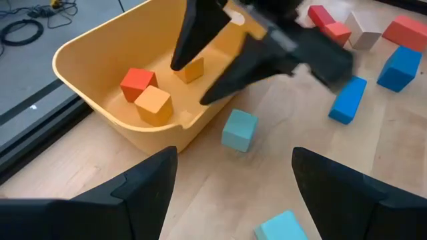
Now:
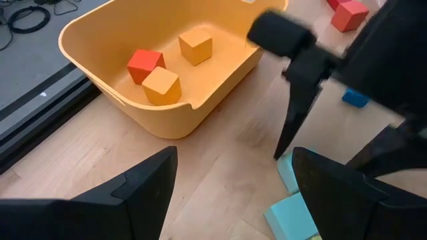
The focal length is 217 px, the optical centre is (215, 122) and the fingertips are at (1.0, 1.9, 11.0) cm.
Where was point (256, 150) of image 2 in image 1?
[247, 168]
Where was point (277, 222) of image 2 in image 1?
[266, 238]
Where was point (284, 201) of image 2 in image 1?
[274, 218]
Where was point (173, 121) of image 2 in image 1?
[164, 141]
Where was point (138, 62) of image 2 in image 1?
[131, 81]
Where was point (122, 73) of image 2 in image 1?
[115, 91]
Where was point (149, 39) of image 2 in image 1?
[143, 57]
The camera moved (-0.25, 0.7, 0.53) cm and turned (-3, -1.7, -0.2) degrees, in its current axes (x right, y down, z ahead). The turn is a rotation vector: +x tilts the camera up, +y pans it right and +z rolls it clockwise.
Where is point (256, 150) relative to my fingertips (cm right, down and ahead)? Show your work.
Match in image 1: (247, 168)
Lens distortion: small
Without the rotation = (247, 168) rotated by (3, 1.7, 0.2) degrees = (253, 157)
Disparity in y = 157 - 150 = 7 px, too small to triangulate
Depth by eye ~ 22.2 cm
Right of the camera = (x - centre x) * depth / focal length = (256 - 215) * 22.2 / 217 = 4.2 cm
Down from the camera = (y - centre y) * depth / focal length = (150 - 122) * 22.2 / 217 = 2.9 cm
From the fingertips = (right, down, depth) - fingertips = (4.2, 2.9, 22.2) - (1.0, 1.9, 11.0) = (3.2, 1.0, 11.2) cm
Would the fingertips close on that exact spot? no
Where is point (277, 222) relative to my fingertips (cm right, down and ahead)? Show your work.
Match in image 1: (266, 238)
Lens distortion: small
Without the rotation = (266, 238) rotated by (3, 1.7, 0.2) degrees = (271, 225)
Disparity in x = 271 - 277 = -6 px, too small to triangulate
Depth by eye ~ 16.2 cm
Right of the camera = (x - centre x) * depth / focal length = (277 - 215) * 16.2 / 217 = 4.6 cm
Down from the camera = (y - centre y) * depth / focal length = (222 - 122) * 16.2 / 217 = 7.5 cm
From the fingertips = (right, down, depth) - fingertips = (4.6, 7.5, 16.2) - (1.0, 1.9, 11.0) = (3.6, 5.6, 5.2) cm
Would the fingertips close on that exact spot? no
